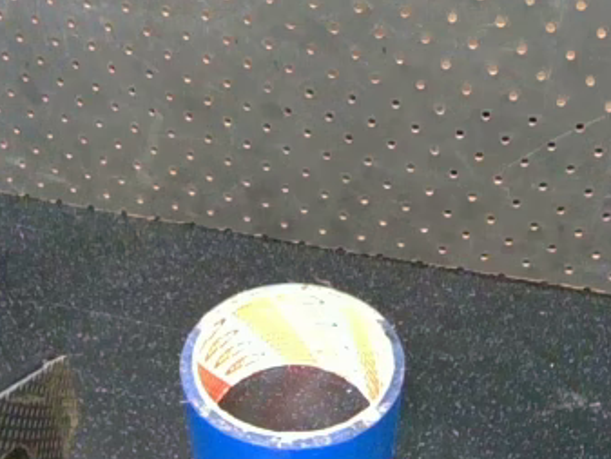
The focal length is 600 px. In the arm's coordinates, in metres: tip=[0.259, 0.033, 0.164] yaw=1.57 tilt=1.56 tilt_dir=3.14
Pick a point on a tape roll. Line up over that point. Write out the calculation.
Tape roll: pixel (294, 381)
Where the gripper would land: below the image
Offset right in the image ~ -0.021 m
Offset up in the image ~ 0.136 m
Image right, in the arm's axes = (cos(yaw), sin(yaw)) = (cos(1.57), sin(1.57)) = (0.001, 1.000)
Image up, in the arm's axes = (-sin(yaw), cos(yaw)) = (-1.000, 0.001)
Move = offset right * image right + offset up * image up = -0.021 * (0.001, 1.000) + 0.136 * (-1.000, 0.001) = (-0.136, -0.021) m
Target = tip + move = (0.259, 0.033) + (-0.136, -0.021) = (0.123, 0.012) m
Distance to move = sqrt((-0.136)**2 + (-0.021)**2) = 0.138 m
Lined up before moving (within 0.02 m)? 0.138 >= 0.02, so no
